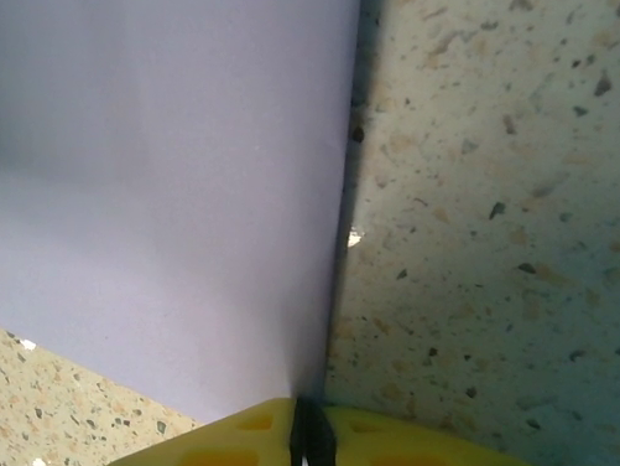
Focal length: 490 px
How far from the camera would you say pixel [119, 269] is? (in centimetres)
I'd estimate 10.1 cm.
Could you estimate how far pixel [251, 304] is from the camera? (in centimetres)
The camera is 8.8 cm from pixel [251, 304].
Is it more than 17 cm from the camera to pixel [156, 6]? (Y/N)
N
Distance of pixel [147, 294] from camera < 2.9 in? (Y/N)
N
